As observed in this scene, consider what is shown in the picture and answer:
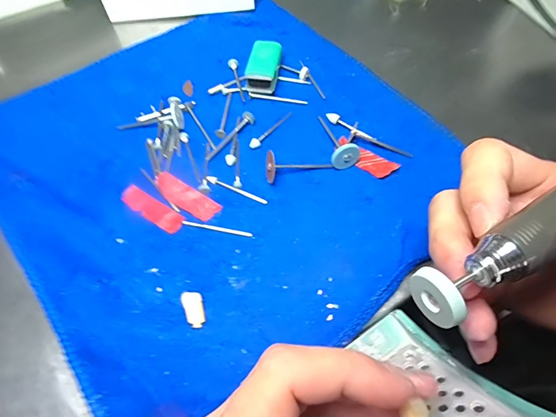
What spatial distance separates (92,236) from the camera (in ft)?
0.719

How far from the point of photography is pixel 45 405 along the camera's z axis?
178 mm

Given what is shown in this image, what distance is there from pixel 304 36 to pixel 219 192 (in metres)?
0.162

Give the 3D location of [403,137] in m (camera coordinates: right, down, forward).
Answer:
(0.090, -0.051, 0.257)

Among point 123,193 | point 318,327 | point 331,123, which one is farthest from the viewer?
point 331,123

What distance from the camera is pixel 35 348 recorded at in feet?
0.627

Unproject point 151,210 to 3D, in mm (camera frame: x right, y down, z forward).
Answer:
(-81, 1, 228)

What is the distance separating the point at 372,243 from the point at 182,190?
4.91 inches

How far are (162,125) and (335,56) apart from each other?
0.150 metres

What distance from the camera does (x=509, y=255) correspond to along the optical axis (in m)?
0.119

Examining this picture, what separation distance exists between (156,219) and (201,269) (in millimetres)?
44

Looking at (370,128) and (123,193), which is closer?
(123,193)

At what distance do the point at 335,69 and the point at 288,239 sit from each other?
0.494 feet

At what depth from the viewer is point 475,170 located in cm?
14.6

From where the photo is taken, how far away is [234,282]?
8.18 inches

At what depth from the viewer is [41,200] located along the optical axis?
0.229 meters

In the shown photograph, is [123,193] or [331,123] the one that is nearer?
[123,193]

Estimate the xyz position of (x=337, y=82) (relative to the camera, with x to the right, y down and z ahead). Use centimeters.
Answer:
(4.6, -9.8, 27.9)

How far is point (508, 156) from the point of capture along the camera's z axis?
149 millimetres

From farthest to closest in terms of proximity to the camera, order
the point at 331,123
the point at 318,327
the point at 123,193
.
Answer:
the point at 331,123
the point at 123,193
the point at 318,327

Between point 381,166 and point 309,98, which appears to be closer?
point 381,166

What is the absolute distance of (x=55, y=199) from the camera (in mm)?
229

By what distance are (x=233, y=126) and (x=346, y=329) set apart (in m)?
0.156
